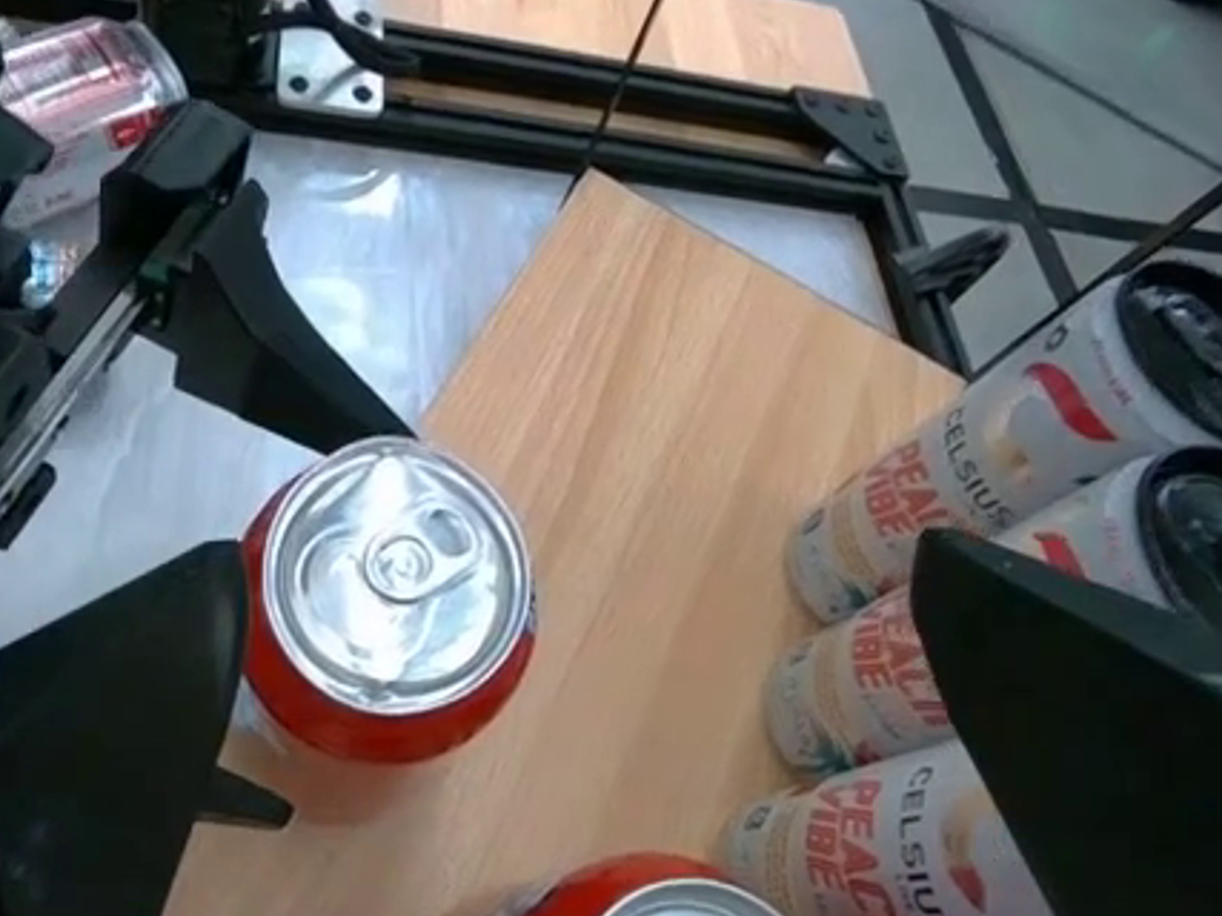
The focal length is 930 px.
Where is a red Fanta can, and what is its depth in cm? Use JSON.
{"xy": [390, 596], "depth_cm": 17.6}
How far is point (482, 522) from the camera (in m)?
0.19
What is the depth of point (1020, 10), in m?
2.41
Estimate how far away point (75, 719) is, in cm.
6.8
